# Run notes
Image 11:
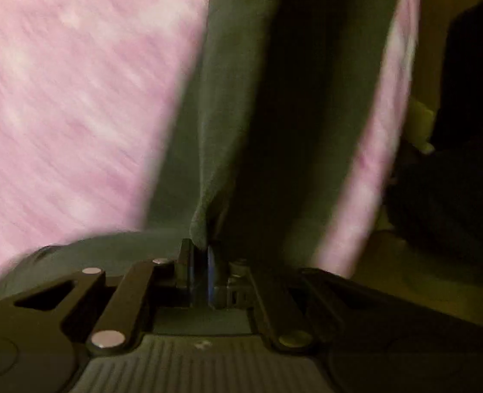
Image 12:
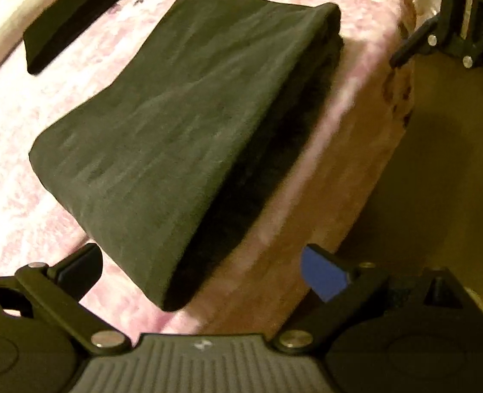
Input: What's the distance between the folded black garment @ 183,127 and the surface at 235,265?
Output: 12.3cm
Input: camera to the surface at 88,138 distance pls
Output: 30.9cm
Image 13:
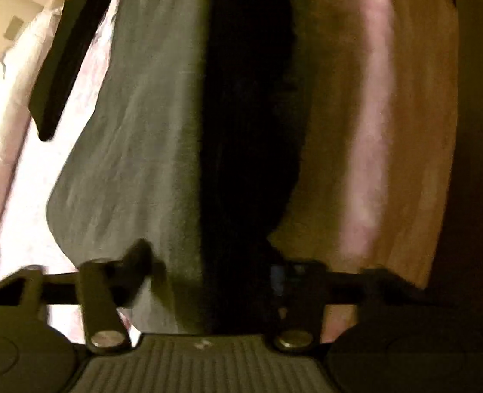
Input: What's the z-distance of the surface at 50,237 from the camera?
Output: 43.7cm
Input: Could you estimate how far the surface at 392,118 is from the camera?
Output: 15.8cm
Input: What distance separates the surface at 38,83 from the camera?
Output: 66.2cm
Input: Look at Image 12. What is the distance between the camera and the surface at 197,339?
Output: 6.4cm
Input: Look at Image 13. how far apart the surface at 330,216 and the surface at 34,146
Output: 75.6cm
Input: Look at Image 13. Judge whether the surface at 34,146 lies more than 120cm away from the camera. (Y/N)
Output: N
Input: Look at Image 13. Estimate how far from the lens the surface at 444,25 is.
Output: 23.5cm
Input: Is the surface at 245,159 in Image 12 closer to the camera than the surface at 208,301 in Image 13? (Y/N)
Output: N
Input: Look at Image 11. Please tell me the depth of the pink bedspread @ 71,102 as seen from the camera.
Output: 33.3cm
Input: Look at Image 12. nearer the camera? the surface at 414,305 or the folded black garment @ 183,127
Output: the surface at 414,305
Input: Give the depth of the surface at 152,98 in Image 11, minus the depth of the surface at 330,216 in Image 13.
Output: 16.6cm
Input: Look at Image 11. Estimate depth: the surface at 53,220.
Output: 31.7cm
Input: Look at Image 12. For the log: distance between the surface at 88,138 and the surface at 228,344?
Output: 30.7cm
